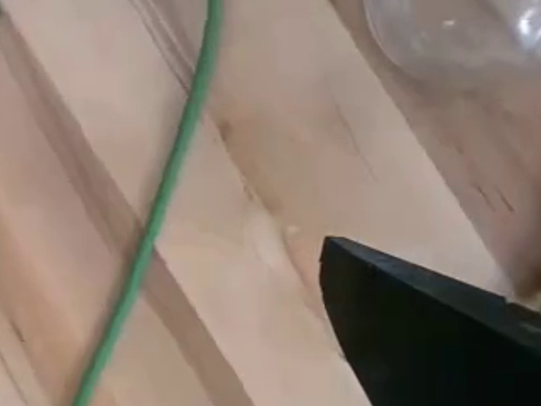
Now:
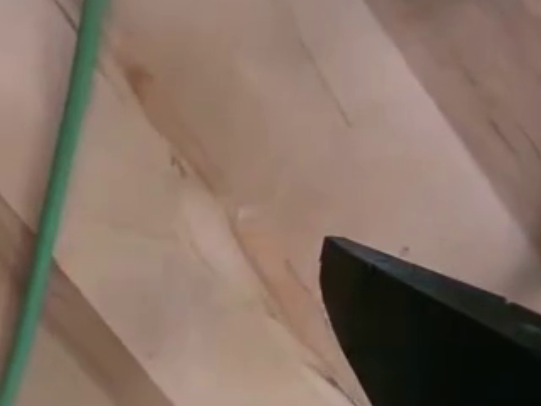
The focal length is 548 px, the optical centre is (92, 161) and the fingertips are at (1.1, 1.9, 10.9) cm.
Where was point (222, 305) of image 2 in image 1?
[273, 295]
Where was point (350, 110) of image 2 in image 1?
[375, 166]
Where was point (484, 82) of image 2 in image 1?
[471, 155]
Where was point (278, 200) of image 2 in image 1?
[317, 223]
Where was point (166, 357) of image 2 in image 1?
[229, 329]
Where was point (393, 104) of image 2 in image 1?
[405, 164]
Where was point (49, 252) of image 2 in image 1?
[152, 241]
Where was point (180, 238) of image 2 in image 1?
[246, 242]
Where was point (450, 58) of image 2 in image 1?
[447, 136]
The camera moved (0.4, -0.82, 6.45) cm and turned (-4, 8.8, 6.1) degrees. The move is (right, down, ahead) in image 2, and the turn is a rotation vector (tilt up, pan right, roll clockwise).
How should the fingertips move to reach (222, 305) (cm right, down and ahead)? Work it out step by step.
Match in image 1: (273, 295)
Lens distortion: small
With the camera's turn undone = (273, 295) rotated by (4, -8.8, -6.1) degrees = (192, 236)
Parallax in y = 236 - 305 = -69 px
Pixels from centre = 236 - 161 = 75 px
Depth = (focal length * move down - pixels from centre * move ahead) / parallax = (548 * (-0.82) - 75 * 6.45) / (-69) = (-449.36 - 483.75) / (-69) = -933.11 / (-69) = 13.5 cm
Right of the camera = (x - centre x) * depth / focal length = (222 - 92) * 13.5 / 548 = 3.2 cm
Down from the camera = (y - centre y) * depth / focal length = (305 - 161) * 13.5 / 548 = 3.5 cm
Offset = (right, down, depth) - fingertips = (3.2, 3.5, 13.5) - (1.1, 1.9, 10.9) = (2.1, 1.6, 2.6) cm
Is that point where the fingertips would close? no
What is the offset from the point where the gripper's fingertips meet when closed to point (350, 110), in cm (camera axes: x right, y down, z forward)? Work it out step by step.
Match in image 1: (375, 166)
Lens distortion: small
With the camera's turn undone = (375, 166) rotated by (4, -8.8, -6.1) degrees = (273, 105)
Parallax in x = 273 - 350 = -77 px
Pixels from centre = 273 - 92 = 181 px
Depth = (focal length * move right - pixels from centre * move ahead) / parallax = (548 * 0.4 - 181 * 6.45) / (-77) = (219.2 - 1167.45) / (-77) = -948.25 / (-77) = 12.3 cm
Right of the camera = (x - centre x) * depth / focal length = (350 - 92) * 12.3 / 548 = 5.8 cm
Down from the camera = (y - centre y) * depth / focal length = (110 - 161) * 12.3 / 548 = -1.1 cm
Offset = (right, down, depth) - fingertips = (5.8, -1.1, 12.3) - (1.1, 1.9, 10.9) = (4.7, -3.0, 1.4) cm
Is that point where the fingertips would close? no
